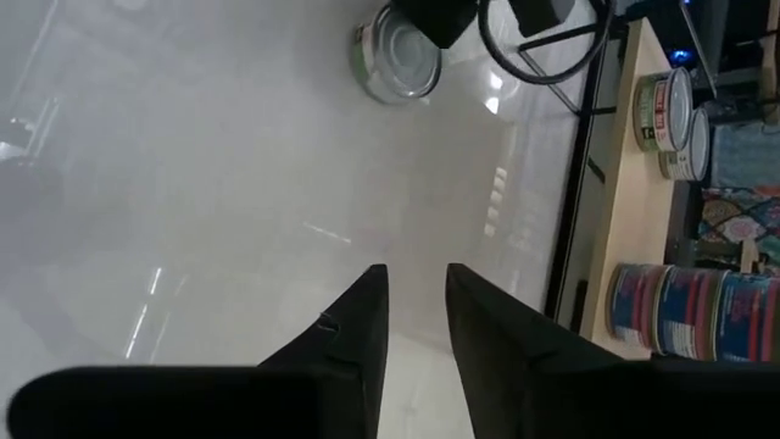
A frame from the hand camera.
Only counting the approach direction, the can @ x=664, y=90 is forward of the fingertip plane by 316 mm.
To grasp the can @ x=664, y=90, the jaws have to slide right.
